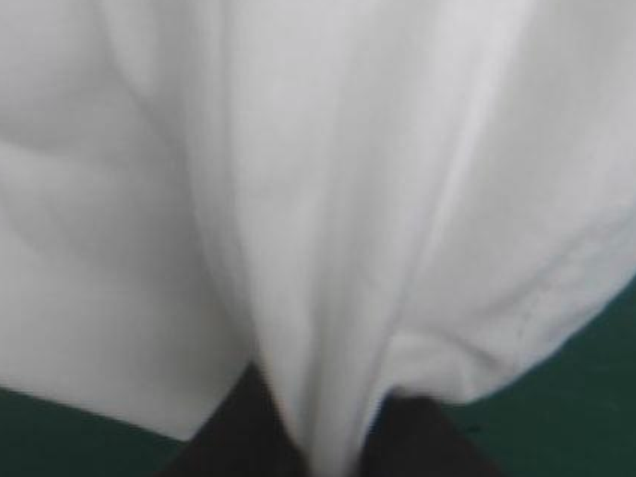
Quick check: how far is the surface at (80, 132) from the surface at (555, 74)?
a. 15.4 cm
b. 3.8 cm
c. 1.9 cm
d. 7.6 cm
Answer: d
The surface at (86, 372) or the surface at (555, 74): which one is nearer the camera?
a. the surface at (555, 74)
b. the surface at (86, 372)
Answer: a
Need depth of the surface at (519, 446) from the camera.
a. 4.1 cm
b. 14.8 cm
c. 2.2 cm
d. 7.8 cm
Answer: b
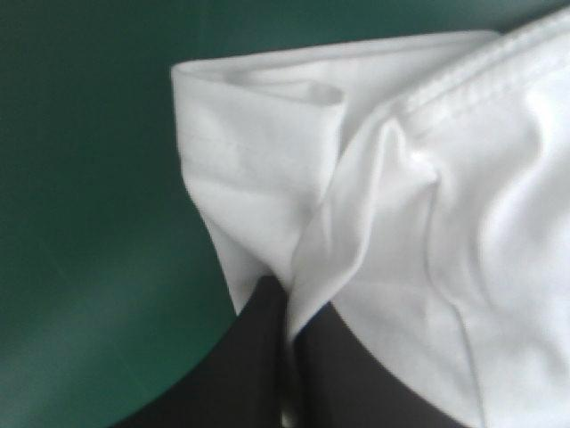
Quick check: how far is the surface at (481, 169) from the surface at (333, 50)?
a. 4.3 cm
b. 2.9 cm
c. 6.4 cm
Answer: a
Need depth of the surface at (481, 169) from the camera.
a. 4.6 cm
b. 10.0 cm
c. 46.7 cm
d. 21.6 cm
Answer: b
